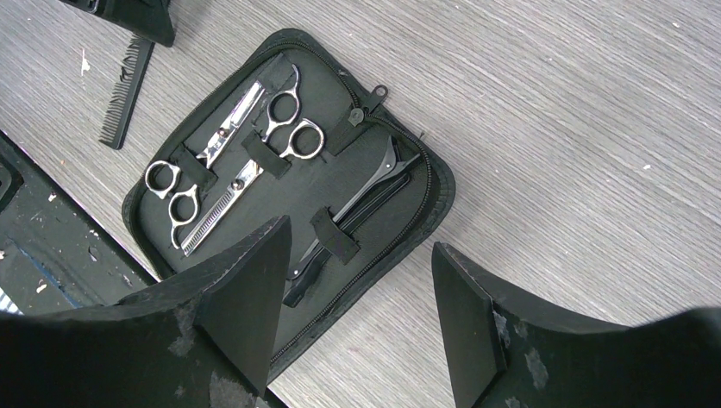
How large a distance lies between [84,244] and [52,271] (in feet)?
0.132

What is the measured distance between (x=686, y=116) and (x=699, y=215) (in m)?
0.063

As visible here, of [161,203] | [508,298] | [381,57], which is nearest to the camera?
[508,298]

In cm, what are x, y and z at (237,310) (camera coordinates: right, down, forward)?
(-3.1, 2.7, 9.4)

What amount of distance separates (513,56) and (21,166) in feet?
1.405

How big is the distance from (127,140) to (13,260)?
154 millimetres

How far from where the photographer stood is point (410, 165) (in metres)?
0.234

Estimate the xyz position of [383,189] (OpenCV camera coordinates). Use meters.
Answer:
(0.015, -0.010, 0.247)

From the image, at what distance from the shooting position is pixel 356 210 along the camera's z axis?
24.8 cm

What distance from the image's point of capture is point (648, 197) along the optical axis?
0.768ft

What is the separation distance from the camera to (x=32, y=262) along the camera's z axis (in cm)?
33.0

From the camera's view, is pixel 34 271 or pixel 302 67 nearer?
pixel 302 67

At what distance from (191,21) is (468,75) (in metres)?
0.228

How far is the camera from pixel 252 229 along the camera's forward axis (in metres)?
0.285

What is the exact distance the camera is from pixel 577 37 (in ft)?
0.804

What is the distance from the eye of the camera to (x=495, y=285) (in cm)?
9.5

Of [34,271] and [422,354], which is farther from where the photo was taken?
[34,271]

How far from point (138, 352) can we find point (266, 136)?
0.788 ft

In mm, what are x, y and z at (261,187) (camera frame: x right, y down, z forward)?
(-75, -12, 283)

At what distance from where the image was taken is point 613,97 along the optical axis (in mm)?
240

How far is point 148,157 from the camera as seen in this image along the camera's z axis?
1.026 ft

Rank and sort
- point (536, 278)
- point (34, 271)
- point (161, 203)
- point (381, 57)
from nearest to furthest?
1. point (536, 278)
2. point (381, 57)
3. point (161, 203)
4. point (34, 271)

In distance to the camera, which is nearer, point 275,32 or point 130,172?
point 275,32
